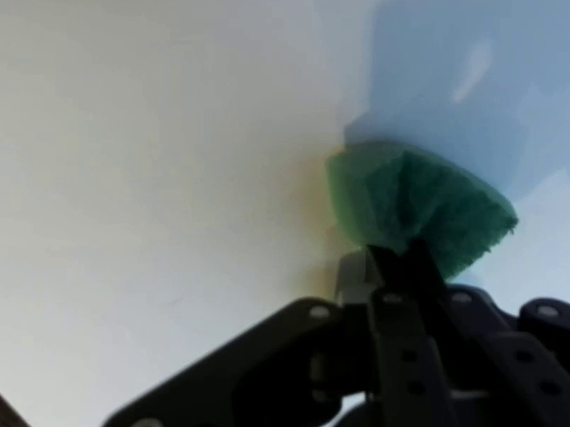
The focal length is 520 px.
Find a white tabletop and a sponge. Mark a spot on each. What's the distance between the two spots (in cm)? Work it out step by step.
White tabletop: pixel (123, 174), depth: about 16.3 cm
Sponge: pixel (466, 206), depth: about 15.9 cm
Difference across the image: about 10.6 cm
Depth difference = 16.3 - 15.9 = 0.4 cm
Straight-line distance = sqrt(difference across the image^2 + depth difference^2) = sqrt(10.6^2 + 0.4^2) = 10.6 cm
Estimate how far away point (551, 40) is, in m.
0.159
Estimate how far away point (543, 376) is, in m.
0.092
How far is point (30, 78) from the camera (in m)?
0.150
